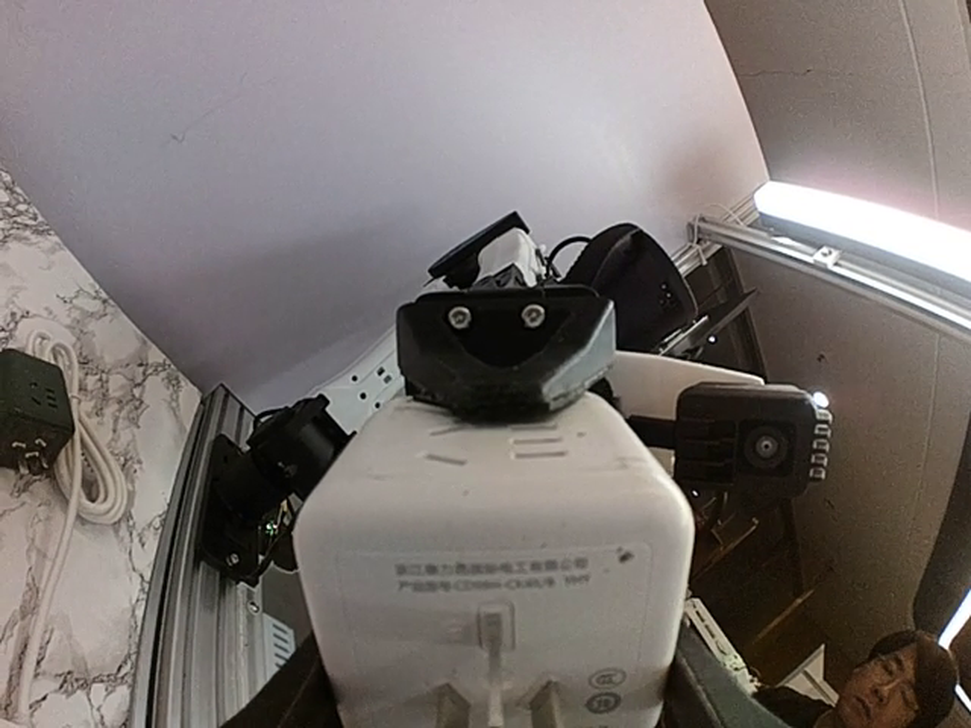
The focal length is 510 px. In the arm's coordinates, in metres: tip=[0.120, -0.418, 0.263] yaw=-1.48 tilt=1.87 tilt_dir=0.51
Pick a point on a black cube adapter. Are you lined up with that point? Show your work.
Black cube adapter: at (49, 431)
Where the gripper would land if lowered vertically: below the image
Offset right in the image ≈ -0.200 m
Offset up in the image ≈ 0.140 m
Image right, in the arm's axes = (cos(yaw), sin(yaw)) = (cos(-1.48), sin(-1.48)) = (0.091, -0.996)
Image up, in the arm's axes = (-sin(yaw), cos(yaw)) = (0.996, 0.091)
Move = offset right * image right + offset up * image up = -0.200 * (0.091, -0.996) + 0.140 * (0.996, 0.091) = (0.121, 0.212) m
New position = tip + move = (0.120, -0.418) + (0.121, 0.212) = (0.241, -0.206) m
Distance to move = sqrt(0.121^2 + 0.212^2) = 0.244 m
Lined up (within 0.02 m)? 0.244 >= 0.02, so no
